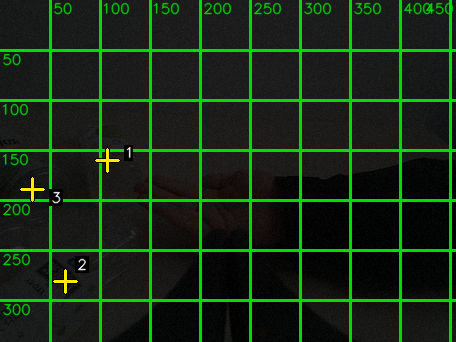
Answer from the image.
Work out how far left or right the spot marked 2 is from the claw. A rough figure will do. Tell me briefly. 120 mm to the left or so.
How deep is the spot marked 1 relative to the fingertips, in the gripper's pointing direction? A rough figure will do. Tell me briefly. Approx. 285 mm.
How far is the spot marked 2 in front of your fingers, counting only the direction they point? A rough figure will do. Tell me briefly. Looks like 118 mm.
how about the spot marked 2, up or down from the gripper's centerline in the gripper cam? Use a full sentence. It has to go down to point at the spot marked 2.
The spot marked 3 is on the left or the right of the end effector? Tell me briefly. Looks like left.
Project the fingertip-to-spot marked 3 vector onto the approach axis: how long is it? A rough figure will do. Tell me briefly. Close to 246 mm.
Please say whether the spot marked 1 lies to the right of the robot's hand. No.
